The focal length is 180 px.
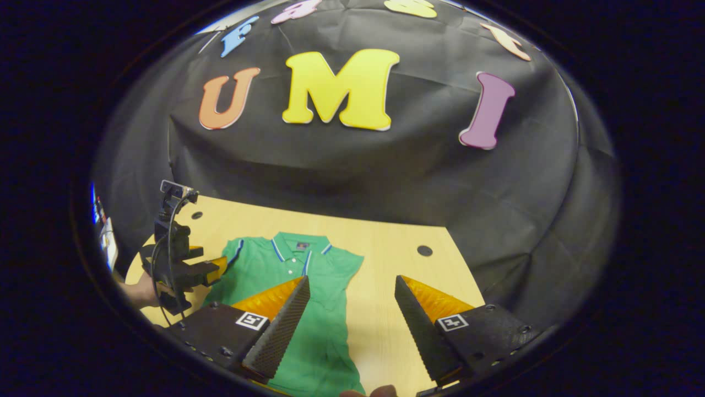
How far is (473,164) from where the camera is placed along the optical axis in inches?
18.25

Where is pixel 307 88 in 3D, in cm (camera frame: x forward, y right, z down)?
(41.3, -14.2, -39.4)

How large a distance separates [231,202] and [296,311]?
690mm

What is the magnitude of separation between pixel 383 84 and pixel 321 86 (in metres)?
0.181

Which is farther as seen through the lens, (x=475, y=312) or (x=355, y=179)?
(x=355, y=179)

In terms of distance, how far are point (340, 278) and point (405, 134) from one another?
0.466m

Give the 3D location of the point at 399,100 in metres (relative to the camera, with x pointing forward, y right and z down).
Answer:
(0.399, 0.125, -0.324)

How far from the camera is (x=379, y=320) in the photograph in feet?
0.977

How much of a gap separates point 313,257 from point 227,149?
57.3 cm

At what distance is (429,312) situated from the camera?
8.0 centimetres

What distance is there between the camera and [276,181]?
0.609m

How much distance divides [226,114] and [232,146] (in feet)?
0.516

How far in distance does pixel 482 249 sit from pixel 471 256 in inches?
2.23

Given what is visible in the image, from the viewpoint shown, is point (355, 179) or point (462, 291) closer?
point (462, 291)

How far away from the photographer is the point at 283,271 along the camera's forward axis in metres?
0.387

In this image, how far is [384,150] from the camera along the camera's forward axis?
0.498 metres

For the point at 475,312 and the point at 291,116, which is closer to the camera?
the point at 475,312

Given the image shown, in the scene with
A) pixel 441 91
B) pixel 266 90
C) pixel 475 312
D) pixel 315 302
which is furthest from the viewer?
pixel 266 90

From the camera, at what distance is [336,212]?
670 millimetres

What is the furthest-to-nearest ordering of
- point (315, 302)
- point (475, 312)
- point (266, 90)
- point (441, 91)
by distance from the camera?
1. point (266, 90)
2. point (441, 91)
3. point (315, 302)
4. point (475, 312)

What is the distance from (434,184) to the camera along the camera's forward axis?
543 millimetres

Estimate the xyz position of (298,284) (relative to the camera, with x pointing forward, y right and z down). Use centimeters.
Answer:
(12.7, -4.5, 7.6)

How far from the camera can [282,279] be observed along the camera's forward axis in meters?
0.363
